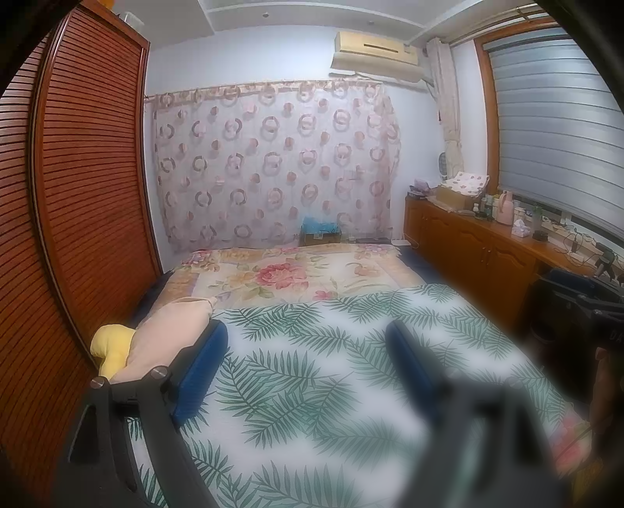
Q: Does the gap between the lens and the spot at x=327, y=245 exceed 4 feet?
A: Yep
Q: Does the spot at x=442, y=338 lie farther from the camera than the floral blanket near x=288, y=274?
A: Nope
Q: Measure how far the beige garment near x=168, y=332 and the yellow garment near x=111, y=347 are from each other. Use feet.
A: 0.7 feet
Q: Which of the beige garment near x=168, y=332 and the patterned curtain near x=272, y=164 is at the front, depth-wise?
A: The beige garment
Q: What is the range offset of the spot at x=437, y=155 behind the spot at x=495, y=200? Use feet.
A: 2.3 feet
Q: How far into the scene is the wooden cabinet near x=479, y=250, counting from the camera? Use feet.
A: 4.3 feet
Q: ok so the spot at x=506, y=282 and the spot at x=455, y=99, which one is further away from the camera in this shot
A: The spot at x=455, y=99
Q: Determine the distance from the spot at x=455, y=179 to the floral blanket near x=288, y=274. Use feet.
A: 5.6 feet
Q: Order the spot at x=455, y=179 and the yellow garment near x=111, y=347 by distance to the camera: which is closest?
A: The yellow garment near x=111, y=347
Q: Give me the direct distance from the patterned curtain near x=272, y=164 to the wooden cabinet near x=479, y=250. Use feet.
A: 5.8 feet
